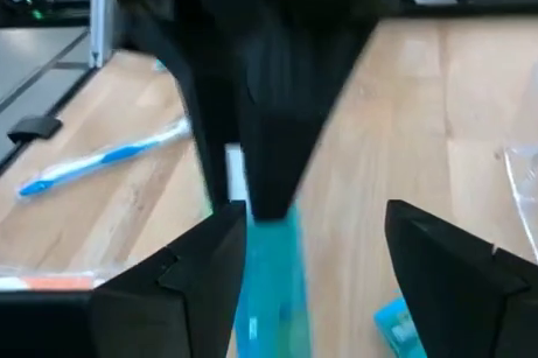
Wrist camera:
Q1. Along the gripper's pointing direction, would the toothbrush located at 58,175 lie beyond a 10 cm advance?
A1. Yep

Q2. Compared with the jaws, is the toothbrush located at 58,175 on the left or the right?
A2. left

